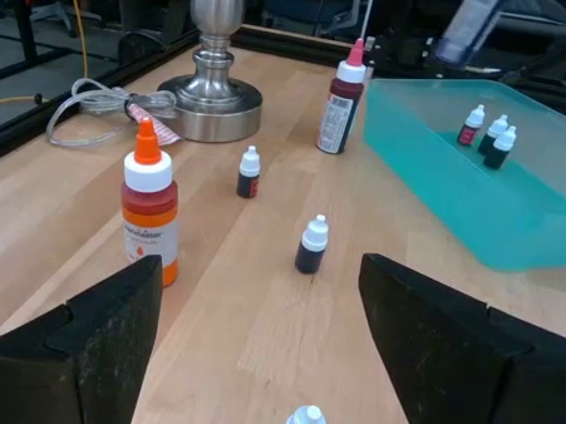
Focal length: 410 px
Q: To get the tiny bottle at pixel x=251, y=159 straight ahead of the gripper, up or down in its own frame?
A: Shift down.
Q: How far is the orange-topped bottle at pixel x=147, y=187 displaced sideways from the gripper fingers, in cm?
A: Around 5.7cm left.
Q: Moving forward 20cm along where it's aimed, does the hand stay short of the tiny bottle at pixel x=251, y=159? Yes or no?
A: Yes
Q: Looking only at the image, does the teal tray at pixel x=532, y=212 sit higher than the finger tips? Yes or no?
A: Yes.
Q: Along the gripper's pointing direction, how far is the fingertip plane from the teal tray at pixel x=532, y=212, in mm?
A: Roughly 175mm ahead of the tips.
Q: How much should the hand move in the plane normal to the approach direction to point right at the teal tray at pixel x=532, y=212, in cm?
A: The gripper should go 20.9cm right and 4.9cm down.
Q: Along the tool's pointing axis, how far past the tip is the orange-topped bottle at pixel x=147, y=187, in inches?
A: About 4.9in along the axis.
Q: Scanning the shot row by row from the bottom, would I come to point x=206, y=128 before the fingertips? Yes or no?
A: No.
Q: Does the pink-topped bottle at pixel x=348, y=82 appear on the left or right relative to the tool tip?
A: Right for the pink-topped bottle at pixel x=348, y=82.
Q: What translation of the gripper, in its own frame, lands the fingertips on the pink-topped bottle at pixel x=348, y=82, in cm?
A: Move 10.9cm right, 3.2cm up and 32.7cm forward.
